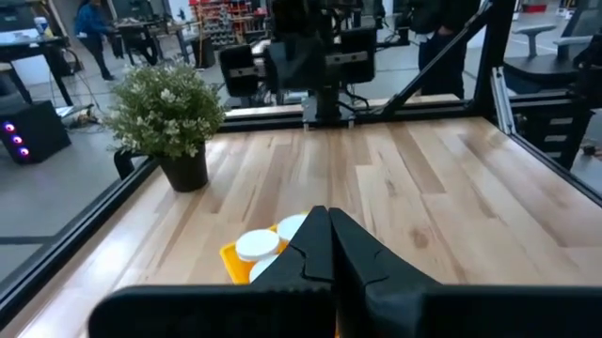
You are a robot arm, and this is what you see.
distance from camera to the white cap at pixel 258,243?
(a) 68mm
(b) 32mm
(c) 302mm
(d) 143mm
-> c
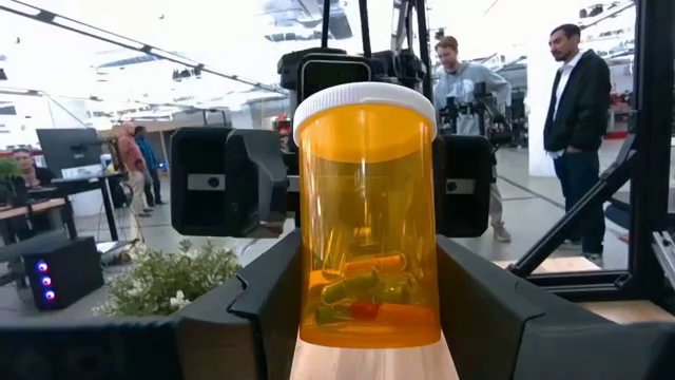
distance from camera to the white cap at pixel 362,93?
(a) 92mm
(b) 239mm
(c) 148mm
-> a
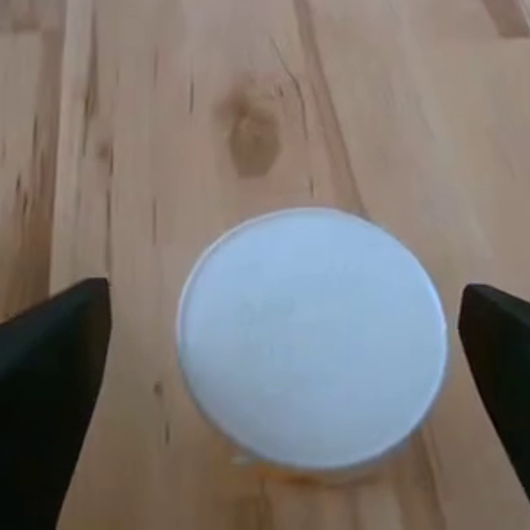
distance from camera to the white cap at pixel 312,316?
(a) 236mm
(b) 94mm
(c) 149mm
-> b
